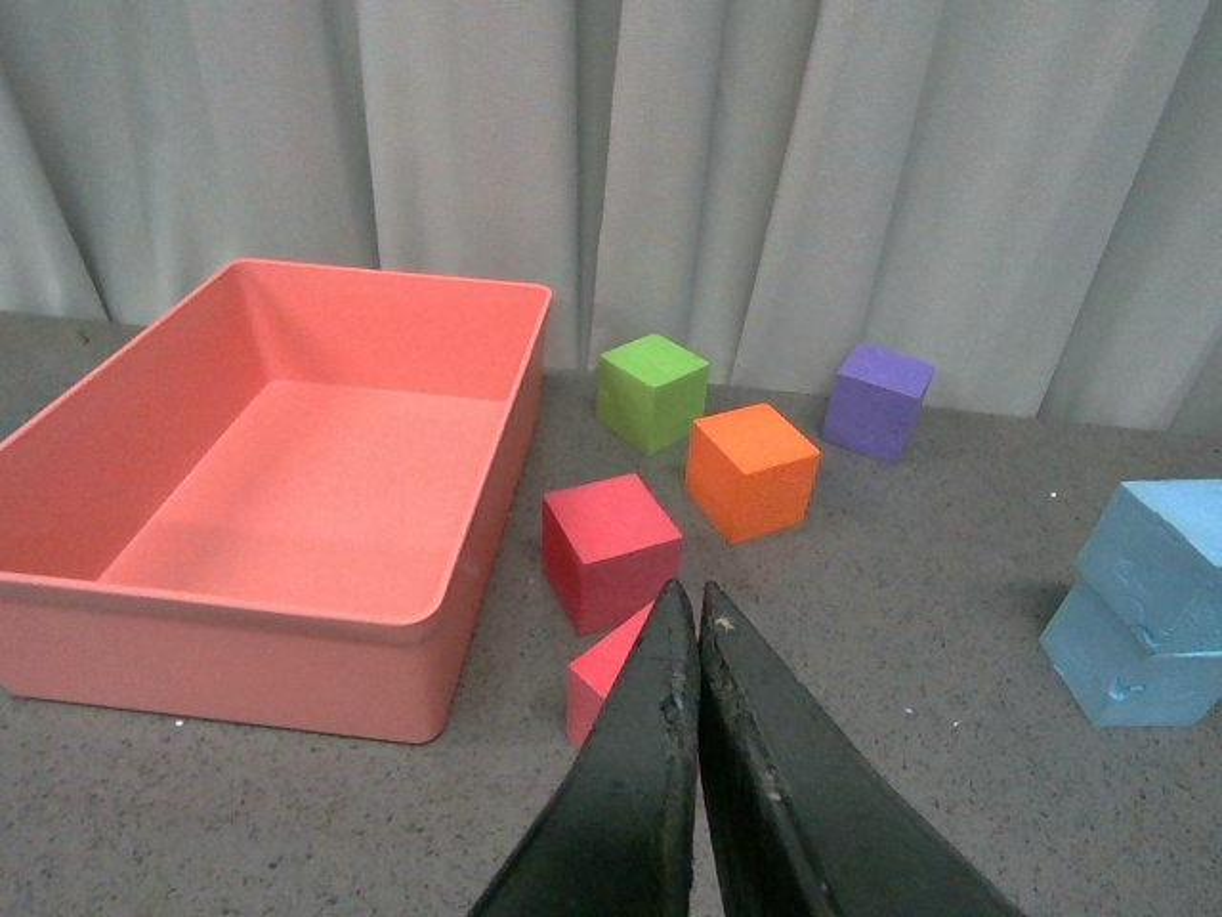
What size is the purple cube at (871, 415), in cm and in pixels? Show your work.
True span ~ 7.9 cm
Edge pixels: (860, 451), (892, 353)
Span in the image = sqrt((892 - 860)**2 + (451 - 353)**2) = 103 px
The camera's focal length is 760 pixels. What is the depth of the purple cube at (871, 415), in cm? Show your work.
Depth = focal length * true span / span in the image = 760 * 7.9 / 103 = 58.3 cm
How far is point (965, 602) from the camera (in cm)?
46.6
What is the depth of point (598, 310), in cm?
63.3
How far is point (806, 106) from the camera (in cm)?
52.1
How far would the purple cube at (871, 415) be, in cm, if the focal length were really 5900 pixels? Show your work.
Depth = focal length * true span / span in the image = 5900 * 7.9 / 103 = 452.5 cm
